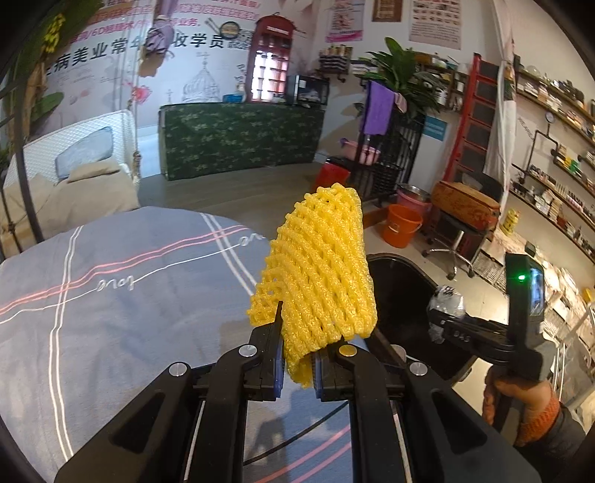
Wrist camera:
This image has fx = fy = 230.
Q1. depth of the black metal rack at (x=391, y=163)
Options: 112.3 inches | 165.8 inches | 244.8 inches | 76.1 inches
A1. 76.1 inches

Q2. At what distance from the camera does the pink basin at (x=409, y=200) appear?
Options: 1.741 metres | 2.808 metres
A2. 1.741 metres

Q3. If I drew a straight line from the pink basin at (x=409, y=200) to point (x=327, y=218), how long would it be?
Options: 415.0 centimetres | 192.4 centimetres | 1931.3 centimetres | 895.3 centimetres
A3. 192.4 centimetres

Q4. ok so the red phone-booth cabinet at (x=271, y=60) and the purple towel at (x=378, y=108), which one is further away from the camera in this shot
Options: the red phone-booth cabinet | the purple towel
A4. the red phone-booth cabinet

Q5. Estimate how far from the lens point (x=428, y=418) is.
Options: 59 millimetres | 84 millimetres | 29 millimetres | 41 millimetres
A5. 41 millimetres

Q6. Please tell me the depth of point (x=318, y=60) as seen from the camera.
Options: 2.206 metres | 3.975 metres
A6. 2.206 metres

